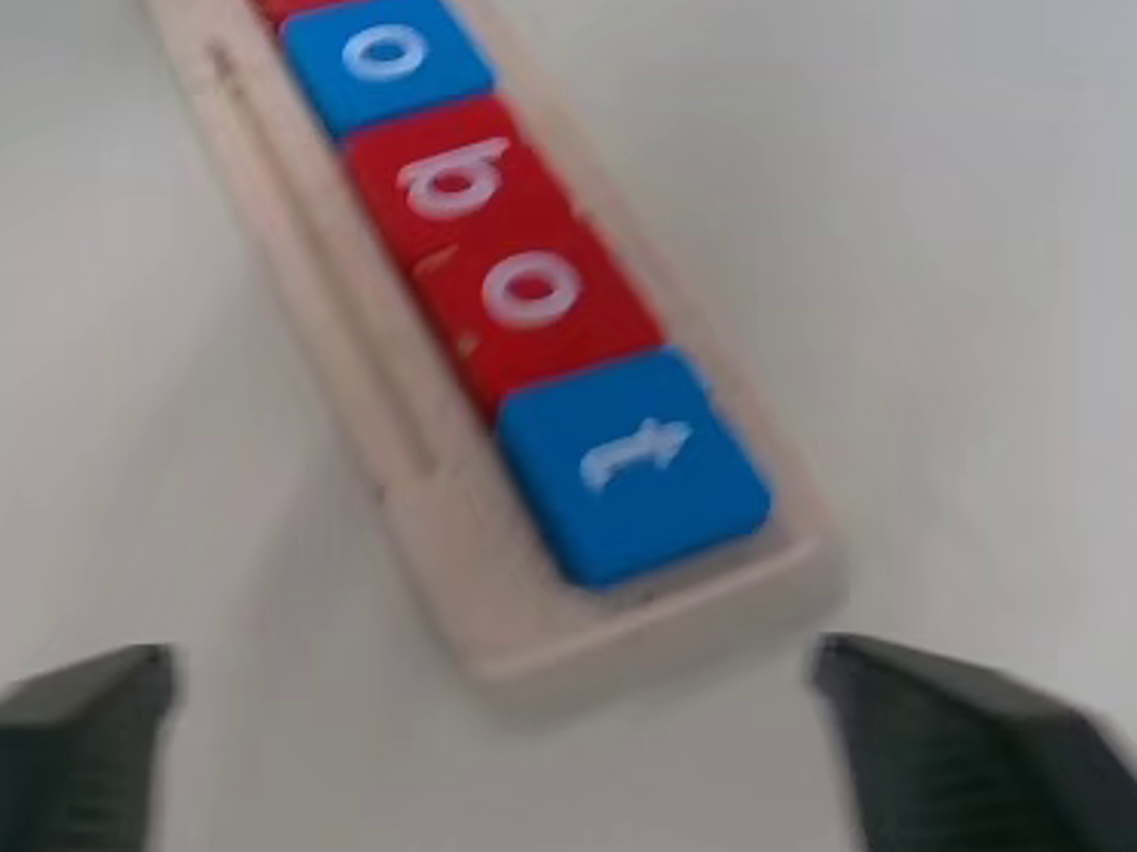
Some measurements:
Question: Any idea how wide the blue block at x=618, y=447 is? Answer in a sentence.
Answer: Measured across, the blue block at x=618, y=447 comes to 3.0 cm.

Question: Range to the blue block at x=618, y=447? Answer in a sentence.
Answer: The z-distance from the camera to the blue block at x=618, y=447 is 16.9 cm.

